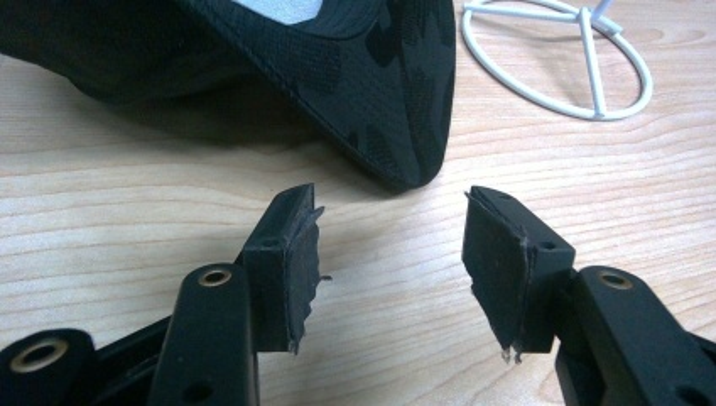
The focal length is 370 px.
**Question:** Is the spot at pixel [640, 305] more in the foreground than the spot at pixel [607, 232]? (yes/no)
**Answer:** yes

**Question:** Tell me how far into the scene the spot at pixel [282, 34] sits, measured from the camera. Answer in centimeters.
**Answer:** 10.2

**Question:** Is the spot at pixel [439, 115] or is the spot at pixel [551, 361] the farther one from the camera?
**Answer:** spot at pixel [439, 115]

